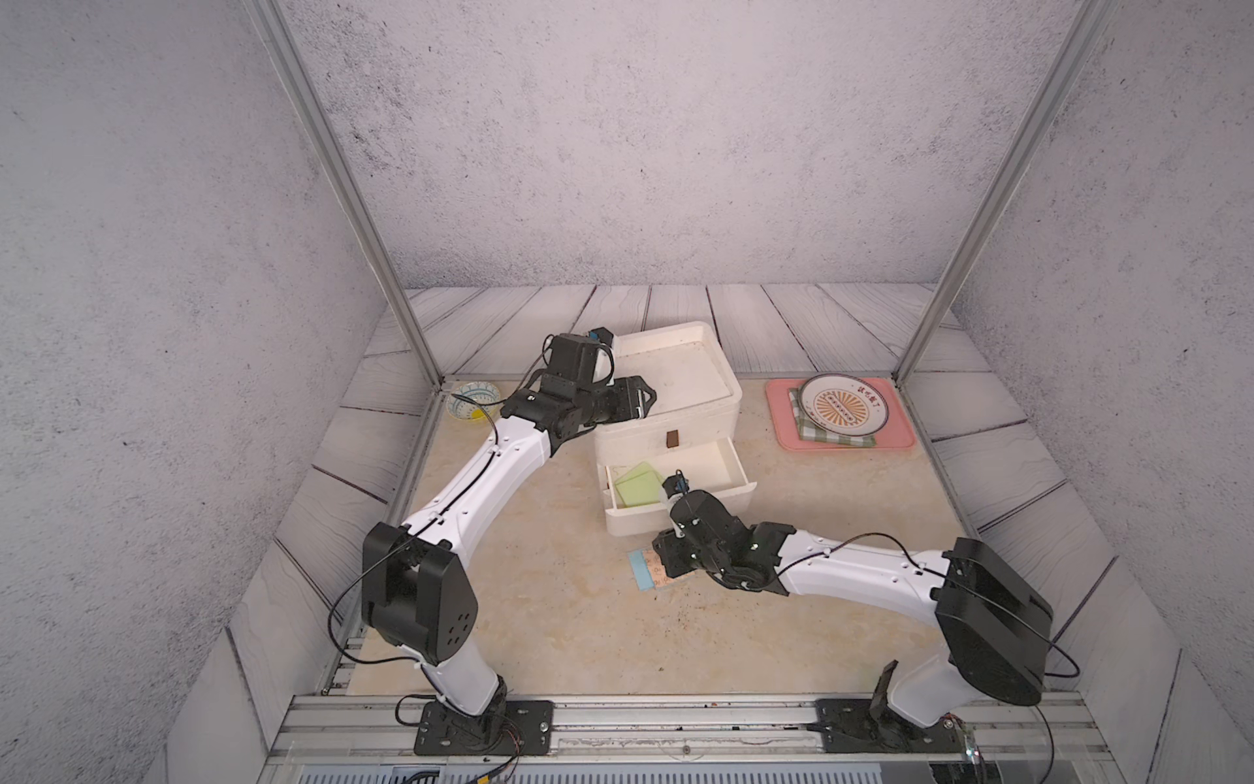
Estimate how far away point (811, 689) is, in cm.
78.4
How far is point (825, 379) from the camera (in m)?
1.208
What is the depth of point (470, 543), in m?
0.488
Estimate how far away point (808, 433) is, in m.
1.100
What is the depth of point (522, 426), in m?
0.575
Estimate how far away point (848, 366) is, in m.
1.266
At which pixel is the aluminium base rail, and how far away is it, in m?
(756, 740), 0.737 m
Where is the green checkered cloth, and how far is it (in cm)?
(807, 430), 110.4 cm
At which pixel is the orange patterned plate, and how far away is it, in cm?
(847, 404), 116.0 cm
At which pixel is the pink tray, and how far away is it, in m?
(897, 432), 1.112 m
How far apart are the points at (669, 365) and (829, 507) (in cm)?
44.1
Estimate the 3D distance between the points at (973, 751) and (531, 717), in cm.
65.2
